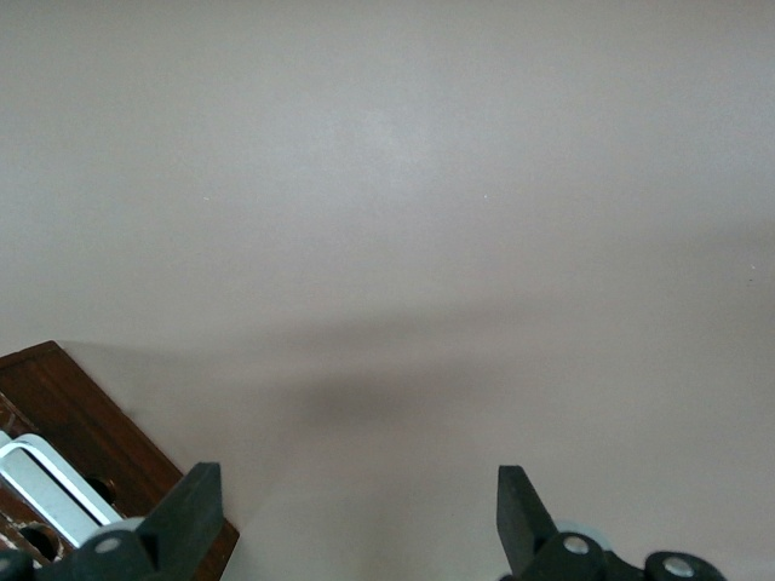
- Which horizontal and vertical shift centers the end effector on the long white bar handle at (49, 478)?
- It needs 0.315 metres left and 0.168 metres down.
- how far do the fingers have to go forward to get to the long white bar handle at (49, 478)
- 0.263 metres.
